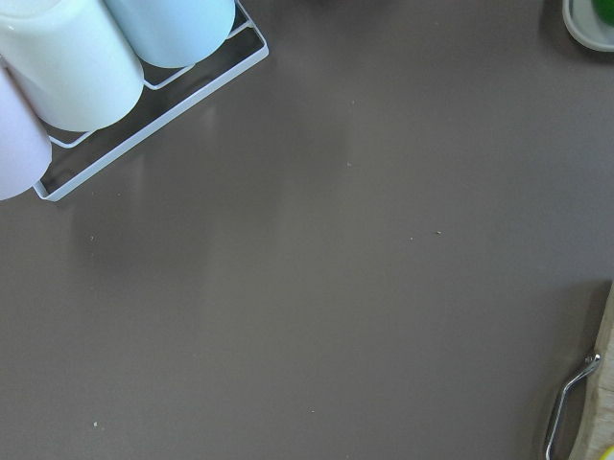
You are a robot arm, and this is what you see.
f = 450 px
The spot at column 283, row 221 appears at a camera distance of 36.1 cm.
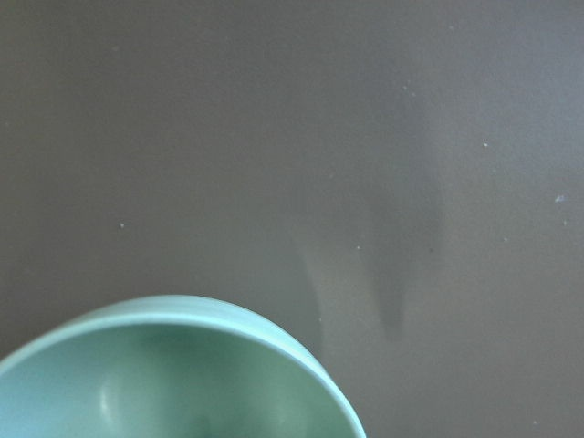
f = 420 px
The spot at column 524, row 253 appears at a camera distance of 19.0 cm.
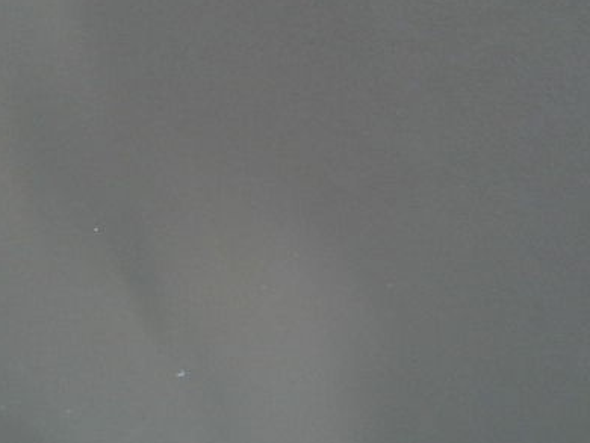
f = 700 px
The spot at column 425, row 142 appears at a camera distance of 19.7 cm.
